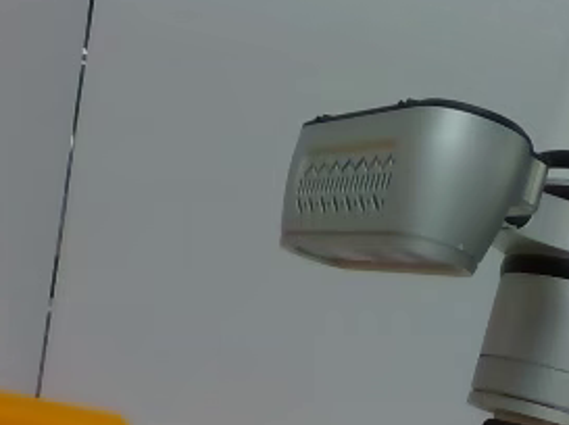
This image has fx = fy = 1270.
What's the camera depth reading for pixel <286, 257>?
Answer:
Approx. 859 mm
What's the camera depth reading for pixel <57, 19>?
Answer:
Approx. 857 mm
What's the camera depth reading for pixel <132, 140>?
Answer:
Approx. 885 mm
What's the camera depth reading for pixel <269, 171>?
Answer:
Approx. 863 mm
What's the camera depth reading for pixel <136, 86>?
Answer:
Approx. 885 mm
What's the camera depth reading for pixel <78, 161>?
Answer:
Approx. 893 mm
